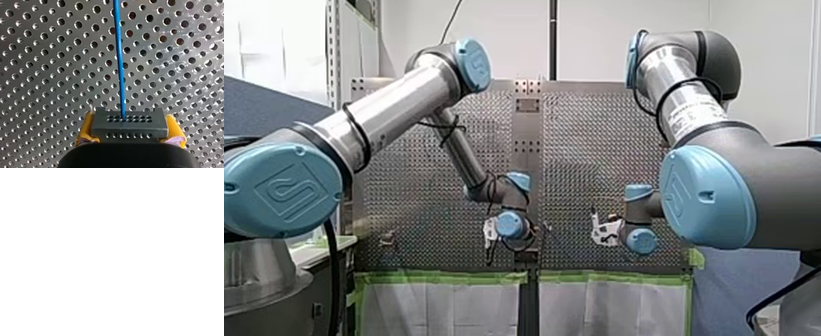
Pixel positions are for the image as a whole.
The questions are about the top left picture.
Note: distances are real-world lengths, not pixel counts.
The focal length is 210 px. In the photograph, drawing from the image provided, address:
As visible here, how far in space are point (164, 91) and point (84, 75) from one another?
0.107 metres

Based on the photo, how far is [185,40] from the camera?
9.62 inches

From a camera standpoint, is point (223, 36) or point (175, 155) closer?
point (175, 155)

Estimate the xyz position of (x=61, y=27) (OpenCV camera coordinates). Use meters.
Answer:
(-0.058, -0.066, 0.255)

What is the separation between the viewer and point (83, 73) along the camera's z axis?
27.7cm

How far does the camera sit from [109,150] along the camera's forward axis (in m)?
0.079

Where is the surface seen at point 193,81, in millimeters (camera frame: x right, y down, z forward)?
(104, -3, 264)

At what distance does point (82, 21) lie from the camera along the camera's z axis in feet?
0.818

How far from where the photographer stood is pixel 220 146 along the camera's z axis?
0.304m

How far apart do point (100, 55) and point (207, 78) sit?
13.8 centimetres

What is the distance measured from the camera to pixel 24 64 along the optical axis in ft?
0.923

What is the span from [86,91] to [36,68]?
0.231ft

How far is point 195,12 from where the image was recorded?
0.230 meters

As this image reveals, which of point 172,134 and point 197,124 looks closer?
point 172,134

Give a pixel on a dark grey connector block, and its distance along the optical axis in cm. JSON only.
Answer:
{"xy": [130, 124], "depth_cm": 11.4}

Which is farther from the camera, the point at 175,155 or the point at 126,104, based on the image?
the point at 126,104

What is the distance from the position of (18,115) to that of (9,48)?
4.01 inches

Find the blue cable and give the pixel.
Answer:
[120, 52]

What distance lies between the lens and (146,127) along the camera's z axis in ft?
0.367
